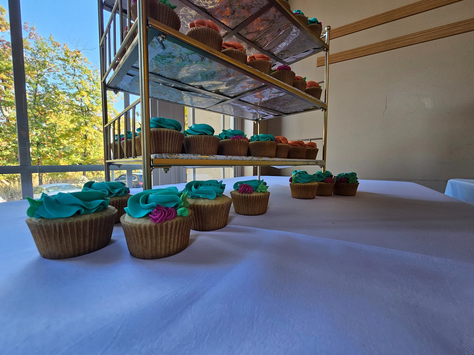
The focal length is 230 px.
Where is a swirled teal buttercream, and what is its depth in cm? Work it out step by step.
Position in the image: (67, 205)
Endpoints: (26, 210), (108, 199)
Span in the image = sqrt((108 - 26)^2 + (210 - 199)^2) = 83 px
True span ≈ 6.7 cm
Distance from the camera = focal length * true span / span in the image = 230 * 6.7 / 83 = 18.6 cm
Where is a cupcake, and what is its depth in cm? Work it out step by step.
Position in the image: (70, 223)
Endpoints: (29, 229), (114, 218)
Span in the image = sqrt((114 - 29)^2 + (229 - 218)^2) = 86 px
True span ≈ 6.9 cm
Distance from the camera = focal length * true span / span in the image = 230 * 6.9 / 86 = 18.5 cm
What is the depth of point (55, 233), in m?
0.181
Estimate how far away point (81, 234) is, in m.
0.189
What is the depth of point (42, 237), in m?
0.180
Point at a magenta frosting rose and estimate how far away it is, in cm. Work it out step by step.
Position in the image: (162, 214)
Endpoints: (149, 216), (177, 212)
Span in the image = sqrt((177 - 149)^2 + (216 - 212)^2) = 28 px
True span ≈ 2.2 cm
Distance from the camera = focal length * true span / span in the image = 230 * 2.2 / 28 = 18.1 cm
